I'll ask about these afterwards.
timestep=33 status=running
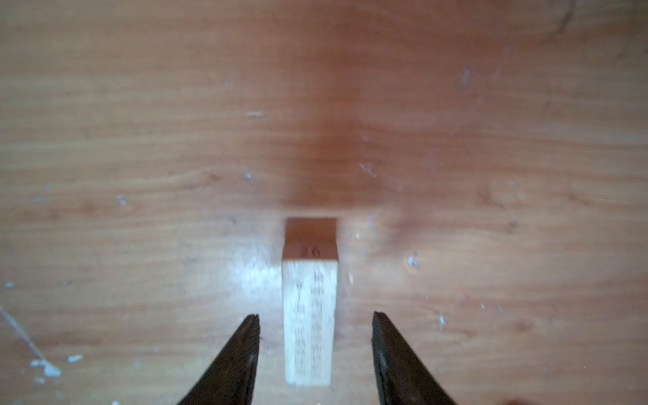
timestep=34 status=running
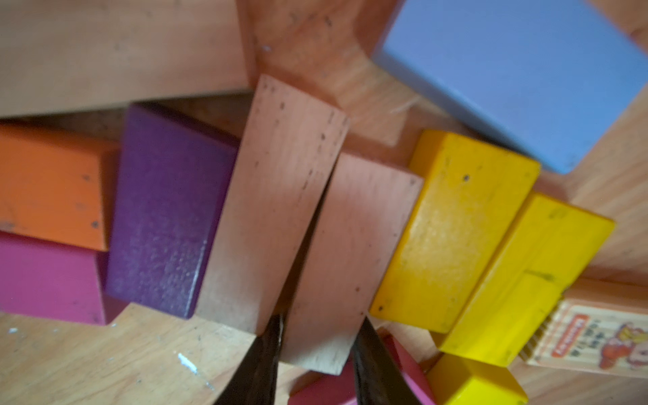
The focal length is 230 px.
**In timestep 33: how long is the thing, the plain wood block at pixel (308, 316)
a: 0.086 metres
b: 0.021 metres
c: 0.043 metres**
a

